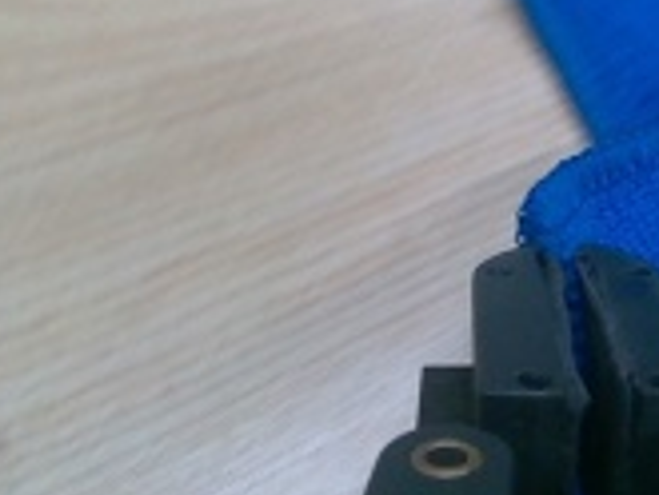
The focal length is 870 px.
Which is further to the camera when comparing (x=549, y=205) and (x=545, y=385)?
(x=549, y=205)

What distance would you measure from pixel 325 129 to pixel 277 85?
1.2cm

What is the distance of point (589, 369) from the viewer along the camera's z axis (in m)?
0.086

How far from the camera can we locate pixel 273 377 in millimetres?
124

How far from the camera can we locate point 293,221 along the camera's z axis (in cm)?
13.5

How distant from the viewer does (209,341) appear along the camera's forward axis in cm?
12.7

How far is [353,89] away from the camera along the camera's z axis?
0.147 metres

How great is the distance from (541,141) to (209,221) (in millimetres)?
54

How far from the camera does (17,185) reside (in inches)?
5.57

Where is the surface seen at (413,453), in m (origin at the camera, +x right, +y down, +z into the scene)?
(0.007, 0.017, 0.071)

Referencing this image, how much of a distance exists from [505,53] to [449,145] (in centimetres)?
2.2

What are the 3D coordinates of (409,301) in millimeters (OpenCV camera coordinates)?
(12, 8, 128)

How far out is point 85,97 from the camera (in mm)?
149

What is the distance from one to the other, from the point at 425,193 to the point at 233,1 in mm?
51

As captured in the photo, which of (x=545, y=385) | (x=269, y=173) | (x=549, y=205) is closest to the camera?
(x=545, y=385)

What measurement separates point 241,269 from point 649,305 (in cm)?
6.5

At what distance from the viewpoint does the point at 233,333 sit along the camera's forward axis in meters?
0.127

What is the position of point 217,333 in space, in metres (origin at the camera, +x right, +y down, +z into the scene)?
(-0.015, 0.012, 0.127)

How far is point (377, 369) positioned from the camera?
0.123 metres

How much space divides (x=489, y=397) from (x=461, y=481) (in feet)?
0.034

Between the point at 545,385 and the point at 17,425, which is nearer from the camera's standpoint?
the point at 545,385

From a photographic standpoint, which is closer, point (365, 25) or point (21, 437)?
point (21, 437)

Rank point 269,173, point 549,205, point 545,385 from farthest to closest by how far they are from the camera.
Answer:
point 269,173 > point 549,205 > point 545,385
